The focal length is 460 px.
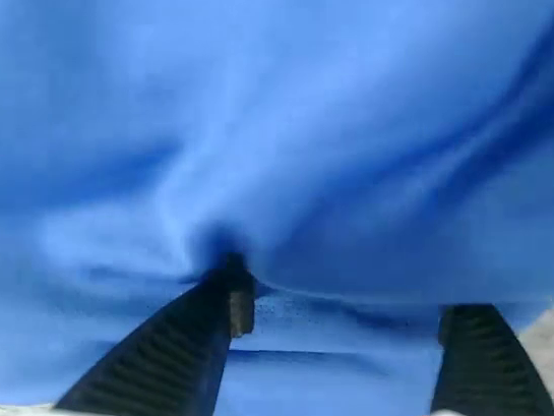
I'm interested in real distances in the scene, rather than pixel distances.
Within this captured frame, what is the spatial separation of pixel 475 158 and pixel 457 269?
0.092 ft

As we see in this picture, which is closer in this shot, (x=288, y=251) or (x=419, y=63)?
(x=419, y=63)

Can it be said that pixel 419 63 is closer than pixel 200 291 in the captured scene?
Yes

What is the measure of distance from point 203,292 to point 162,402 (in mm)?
34

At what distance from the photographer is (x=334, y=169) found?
0.103m

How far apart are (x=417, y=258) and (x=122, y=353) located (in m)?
0.070

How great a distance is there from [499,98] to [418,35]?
0.022 m

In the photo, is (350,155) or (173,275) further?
(173,275)

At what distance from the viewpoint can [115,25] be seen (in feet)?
0.296

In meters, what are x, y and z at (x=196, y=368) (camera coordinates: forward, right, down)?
(0.094, -0.016, 0.033)

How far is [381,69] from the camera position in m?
0.088

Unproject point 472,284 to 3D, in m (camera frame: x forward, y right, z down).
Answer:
(0.111, 0.047, 0.019)

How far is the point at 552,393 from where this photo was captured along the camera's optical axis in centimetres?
15.4

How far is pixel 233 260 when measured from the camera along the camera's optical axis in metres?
0.121

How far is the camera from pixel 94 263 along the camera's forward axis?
0.419 feet

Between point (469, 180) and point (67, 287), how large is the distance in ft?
0.363

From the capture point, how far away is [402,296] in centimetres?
11.6

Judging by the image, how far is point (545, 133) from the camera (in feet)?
0.308

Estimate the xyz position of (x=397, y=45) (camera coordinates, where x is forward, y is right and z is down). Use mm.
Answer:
(85, 23, -30)

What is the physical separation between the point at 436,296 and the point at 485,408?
0.037 metres

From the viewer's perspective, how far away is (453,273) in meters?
0.111
